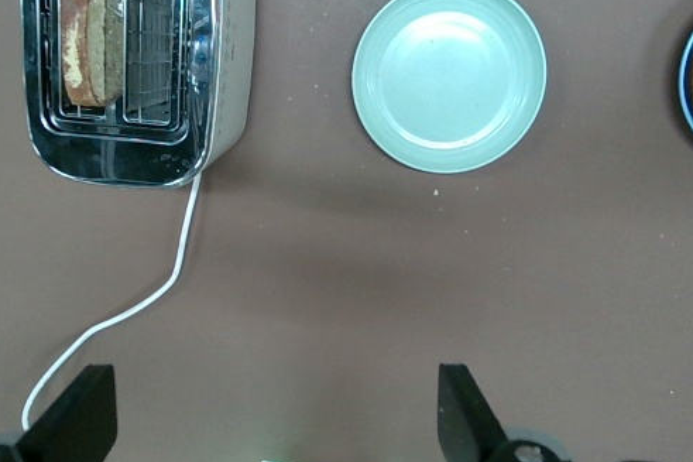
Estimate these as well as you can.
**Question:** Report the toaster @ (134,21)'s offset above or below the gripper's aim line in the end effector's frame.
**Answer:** Up: 155 mm

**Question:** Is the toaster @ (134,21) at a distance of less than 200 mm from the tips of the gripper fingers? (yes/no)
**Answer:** No

